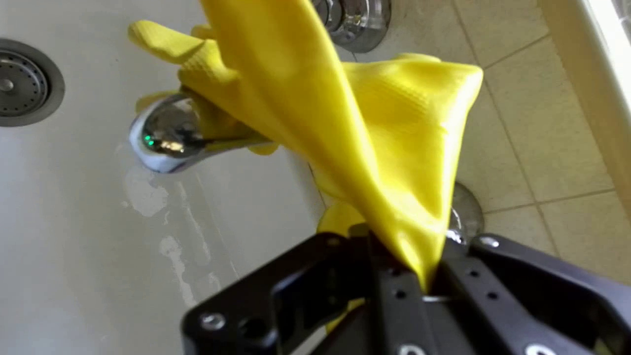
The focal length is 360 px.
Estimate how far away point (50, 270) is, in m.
0.40
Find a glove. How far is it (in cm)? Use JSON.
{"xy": [305, 114], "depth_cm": 10.9}
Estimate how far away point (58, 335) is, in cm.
39.3
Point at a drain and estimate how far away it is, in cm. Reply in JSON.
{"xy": [31, 79], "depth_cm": 44.6}
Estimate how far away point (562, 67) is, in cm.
24.6
